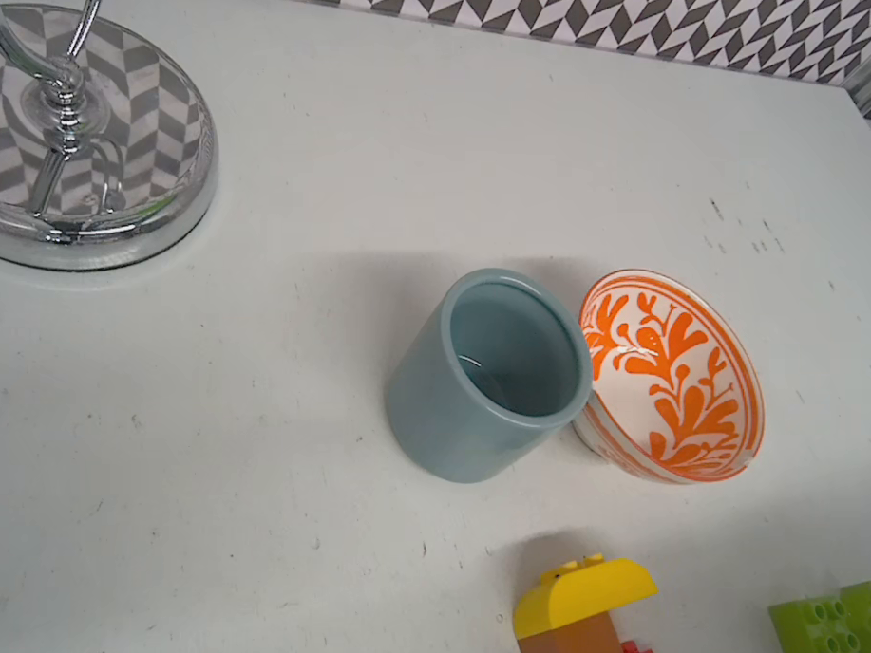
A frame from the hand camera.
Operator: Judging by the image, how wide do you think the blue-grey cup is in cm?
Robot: 6.8
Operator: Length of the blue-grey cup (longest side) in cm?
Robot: 9.8
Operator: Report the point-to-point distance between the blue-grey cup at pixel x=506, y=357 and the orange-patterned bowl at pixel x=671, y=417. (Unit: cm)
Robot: 11.8
